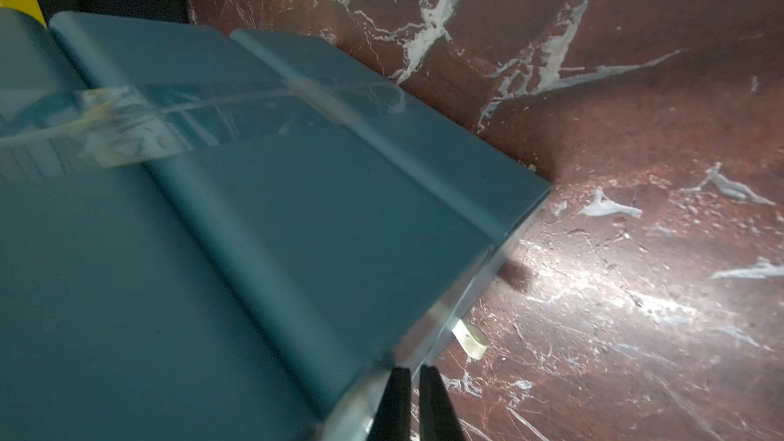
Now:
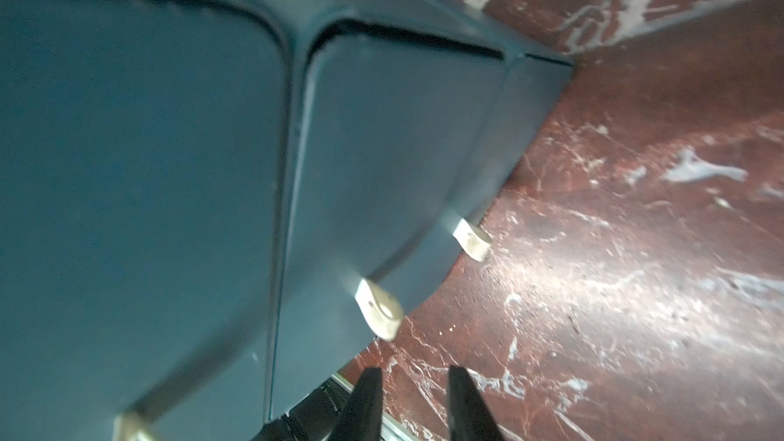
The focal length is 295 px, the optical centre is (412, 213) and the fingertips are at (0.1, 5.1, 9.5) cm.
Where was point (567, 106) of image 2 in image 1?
[504, 144]
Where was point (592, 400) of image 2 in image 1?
[536, 398]
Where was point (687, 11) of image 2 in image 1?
[592, 73]
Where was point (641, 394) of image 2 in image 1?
[573, 392]
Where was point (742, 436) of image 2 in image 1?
[649, 427]
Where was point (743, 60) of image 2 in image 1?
[635, 119]
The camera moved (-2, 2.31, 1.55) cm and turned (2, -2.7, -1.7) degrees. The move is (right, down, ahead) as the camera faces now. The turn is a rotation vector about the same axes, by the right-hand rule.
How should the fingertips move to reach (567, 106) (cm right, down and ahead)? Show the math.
Same point in image 1: (504, 144)
Lens distortion: small
Corrected for the turn = (504, 144) rotated by (-2, 2.7, 1.7) degrees = (521, 157)
Parallax in y = 157 - 106 = 51 px
Pixels from centre = 157 - 213 = -56 px
Depth = (focal length * move down - pixels from centre * move ahead) / parallax = (295 * 2.31 - (-56) * 1.55) / 51 = (681.45 - (-86.8)) / 51 = 768.25 / 51 = 15.1 cm
Right of the camera ~ 7.9 cm
Down from the camera ~ -5.1 cm
Offset = (right, down, depth) - fingertips = (7.9, -5.1, 15.1) - (0.1, 5.1, 9.5) = (7.8, -10.2, 5.6) cm
Between the fingers? no
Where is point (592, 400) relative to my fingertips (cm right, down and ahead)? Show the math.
Same point in image 1: (536, 398)
Lens distortion: small
Corrected for the turn = (536, 398) rotated by (-2, 2.7, 1.7) degrees = (550, 421)
Parallax in x = 550 - 592 = -42 px
Pixels from centre = 550 - 412 = 138 px
Depth = (focal length * move right - pixels from centre * move ahead) / parallax = (295 * (-2) - 138 * 1.55) / (-42) = (-590 - 213.9) / (-42) = -803.9 / (-42) = 19.1 cm
Right of the camera ~ 11.7 cm
Down from the camera ~ 11.4 cm
Offset = (right, down, depth) - fingertips = (11.7, 11.4, 19.1) - (0.1, 5.1, 9.5) = (11.6, 6.3, 9.6) cm
Between the fingers? no
